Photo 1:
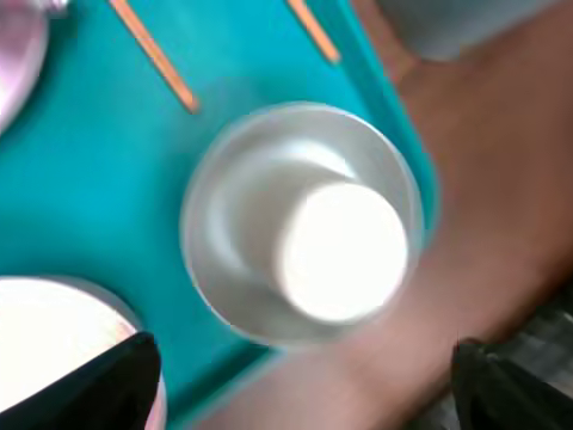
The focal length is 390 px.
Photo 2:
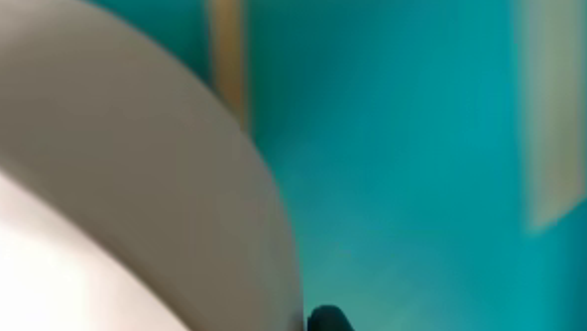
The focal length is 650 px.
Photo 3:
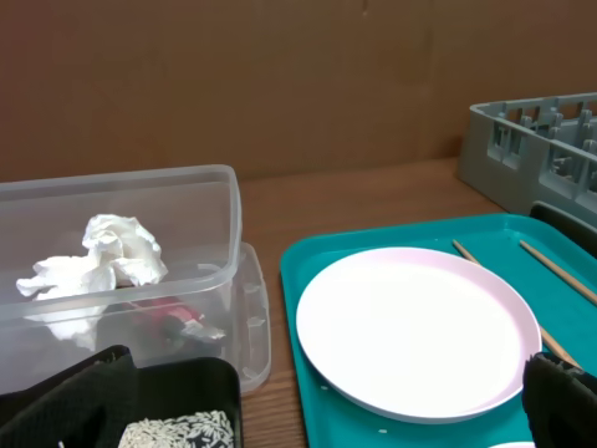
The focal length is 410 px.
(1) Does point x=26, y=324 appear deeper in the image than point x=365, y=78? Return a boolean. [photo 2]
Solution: False
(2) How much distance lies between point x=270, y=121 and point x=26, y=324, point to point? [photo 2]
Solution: 2.9 in
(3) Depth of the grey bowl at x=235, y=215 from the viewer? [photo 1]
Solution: 8.2 in
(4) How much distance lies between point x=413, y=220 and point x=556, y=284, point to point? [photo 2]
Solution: 1.7 in
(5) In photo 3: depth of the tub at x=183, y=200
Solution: 15.4 in
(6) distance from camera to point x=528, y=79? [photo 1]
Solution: 10.3 in
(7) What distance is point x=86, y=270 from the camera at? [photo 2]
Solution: 4.9 in
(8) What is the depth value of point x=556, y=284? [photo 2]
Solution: 7.0 in
